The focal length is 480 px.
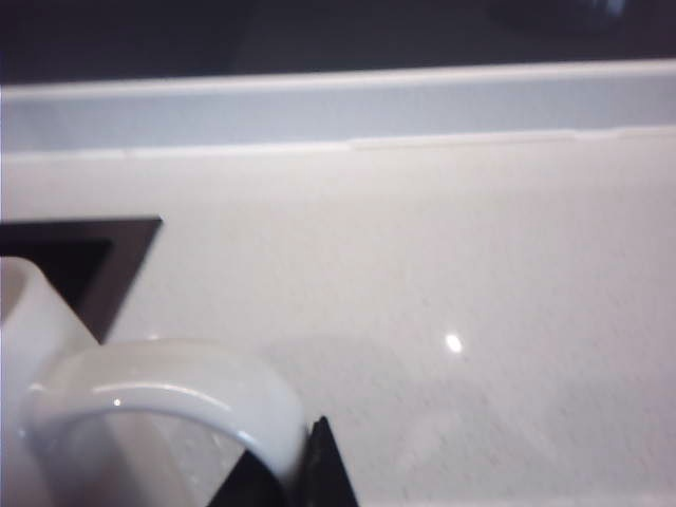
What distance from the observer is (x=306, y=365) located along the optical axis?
0.239 m

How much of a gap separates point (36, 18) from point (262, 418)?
431mm

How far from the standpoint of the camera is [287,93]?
0.399 meters

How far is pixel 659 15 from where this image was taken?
15.37 inches

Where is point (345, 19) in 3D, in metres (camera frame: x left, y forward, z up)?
(-0.002, 0.386, 0.186)

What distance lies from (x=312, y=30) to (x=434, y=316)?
262 millimetres

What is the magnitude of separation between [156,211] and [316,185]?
12.1 centimetres

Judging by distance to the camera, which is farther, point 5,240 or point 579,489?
point 5,240

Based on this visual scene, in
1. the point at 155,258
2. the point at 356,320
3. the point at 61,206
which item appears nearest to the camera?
the point at 356,320

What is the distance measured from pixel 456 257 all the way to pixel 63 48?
1.162ft

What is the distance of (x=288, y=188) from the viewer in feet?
1.227

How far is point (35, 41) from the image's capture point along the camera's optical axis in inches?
15.20

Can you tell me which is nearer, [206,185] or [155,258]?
[155,258]

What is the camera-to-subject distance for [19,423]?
7.6cm

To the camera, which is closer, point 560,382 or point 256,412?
point 256,412

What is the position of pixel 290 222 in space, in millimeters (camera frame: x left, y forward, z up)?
(37, 338, 21)

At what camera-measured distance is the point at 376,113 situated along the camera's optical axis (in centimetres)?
40.9

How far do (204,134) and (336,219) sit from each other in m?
0.161

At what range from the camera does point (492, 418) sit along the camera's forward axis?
0.692ft

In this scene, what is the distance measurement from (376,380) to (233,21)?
0.308 meters

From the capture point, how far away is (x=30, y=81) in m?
0.406

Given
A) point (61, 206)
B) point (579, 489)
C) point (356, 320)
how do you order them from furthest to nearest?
point (61, 206)
point (356, 320)
point (579, 489)

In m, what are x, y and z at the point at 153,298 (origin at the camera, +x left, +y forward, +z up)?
(0.112, 0.284, -0.027)
